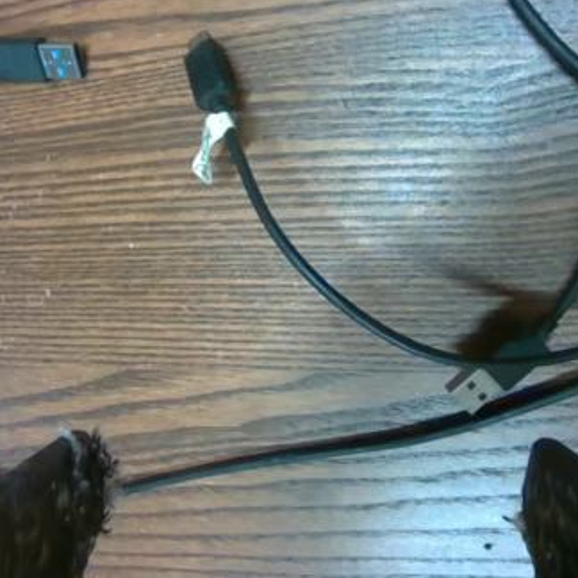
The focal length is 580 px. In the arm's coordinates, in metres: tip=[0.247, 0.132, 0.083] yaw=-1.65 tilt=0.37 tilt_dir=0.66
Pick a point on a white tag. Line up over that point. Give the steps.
White tag: pixel (218, 122)
Spot straight below the gripper: (398, 319)
Offset right in the image: about -0.053 m
Offset up in the image: about 0.060 m
Image right, in the arm's axes = (cos(yaw), sin(yaw)) = (cos(-1.65), sin(-1.65)) = (-0.079, -0.997)
Image up, in the arm's axes = (-sin(yaw), cos(yaw)) = (0.997, -0.079)
Move = offset right * image right + offset up * image up = -0.053 * (-0.079, -0.997) + 0.060 * (0.997, -0.079) = (0.064, 0.048) m
New position = tip + move = (0.247, 0.132) + (0.064, 0.048) = (0.311, 0.180) m
Length of the move = sqrt(0.064^2 + 0.048^2) = 0.080 m
Lined up before the move (within 0.02 m)? 0.080 >= 0.02, so no
